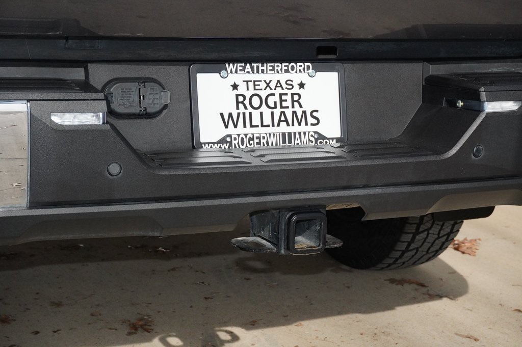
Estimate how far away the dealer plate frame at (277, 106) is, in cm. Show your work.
Edge pixels: (191, 107), (345, 100)
Real size ≈ 28.7 cm
Size in pixels = √((345 - 191)² + (107 - 100)²) = 154 px
Focal length ≈ 970 px
Depth = focal length × real size / size in pixels = 970 × 28.7 / 154 = 180.8 cm
